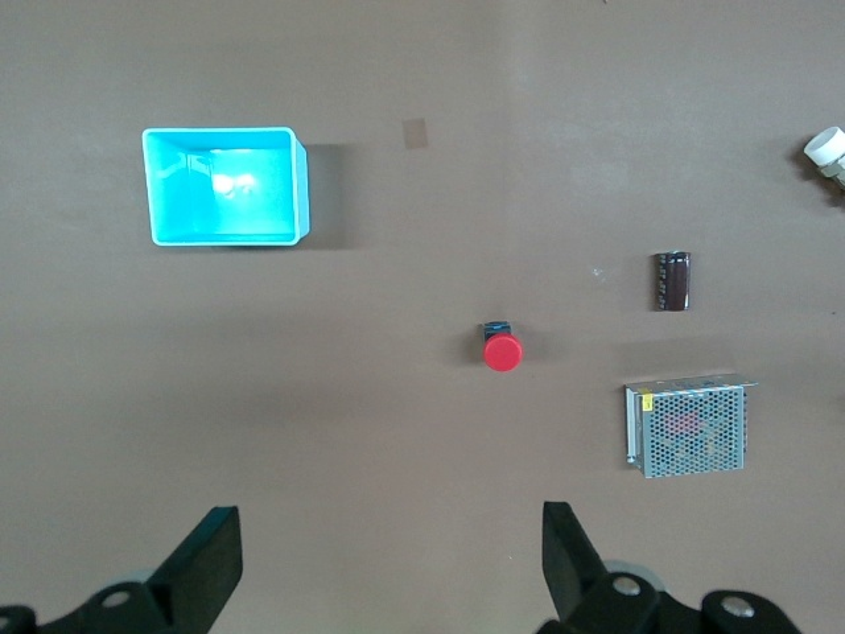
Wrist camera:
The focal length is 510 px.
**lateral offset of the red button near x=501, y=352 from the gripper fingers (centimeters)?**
Right: 8.3 cm

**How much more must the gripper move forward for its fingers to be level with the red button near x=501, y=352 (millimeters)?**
About 343 mm

